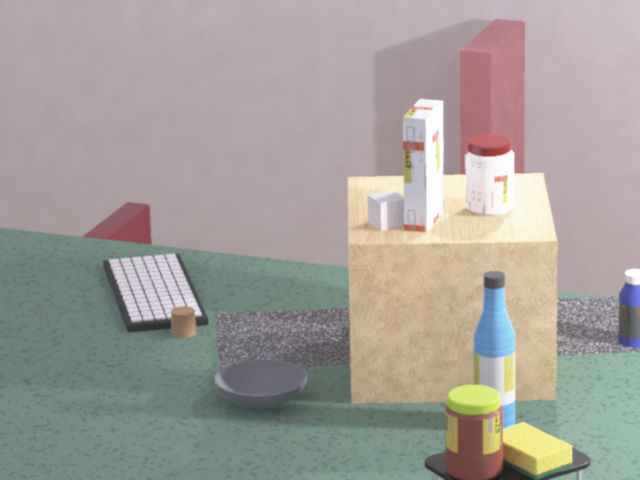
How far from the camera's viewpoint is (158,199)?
721.4 centimetres

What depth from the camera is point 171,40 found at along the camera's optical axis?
704.4 centimetres

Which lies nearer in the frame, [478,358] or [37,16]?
[478,358]

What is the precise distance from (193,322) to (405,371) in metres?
0.430

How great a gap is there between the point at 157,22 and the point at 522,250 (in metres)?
3.121

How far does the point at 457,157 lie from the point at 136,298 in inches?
95.95

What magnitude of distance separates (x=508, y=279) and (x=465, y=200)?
201mm

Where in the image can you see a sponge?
(534,451)

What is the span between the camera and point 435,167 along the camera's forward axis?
4109 millimetres

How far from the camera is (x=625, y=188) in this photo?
264.08 inches

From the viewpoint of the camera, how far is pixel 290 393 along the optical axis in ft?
13.440

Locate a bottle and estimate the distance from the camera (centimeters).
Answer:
(496, 346), 398.8 centimeters

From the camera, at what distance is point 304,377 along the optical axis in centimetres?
415.0

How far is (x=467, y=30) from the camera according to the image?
6727mm

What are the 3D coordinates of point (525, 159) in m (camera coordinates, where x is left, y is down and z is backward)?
(-0.498, -0.195, -6.782)

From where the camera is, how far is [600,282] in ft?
22.360

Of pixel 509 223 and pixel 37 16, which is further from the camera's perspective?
pixel 37 16

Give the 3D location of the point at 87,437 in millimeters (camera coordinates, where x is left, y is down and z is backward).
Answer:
(336, 286, -4047)

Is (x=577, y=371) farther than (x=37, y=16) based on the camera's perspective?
No
